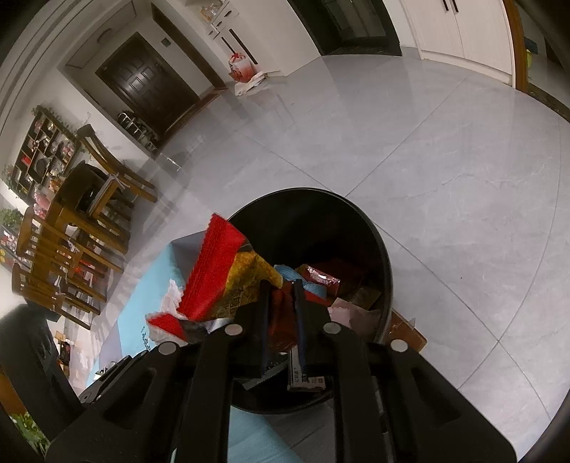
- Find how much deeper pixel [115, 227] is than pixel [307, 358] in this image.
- Approximately 1.39 m.
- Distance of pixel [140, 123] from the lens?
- Approximately 2.69 m.
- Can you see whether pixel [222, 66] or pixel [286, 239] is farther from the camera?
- Pixel [222, 66].
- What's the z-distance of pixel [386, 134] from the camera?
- Approximately 0.71 m.
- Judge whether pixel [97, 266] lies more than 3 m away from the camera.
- No.
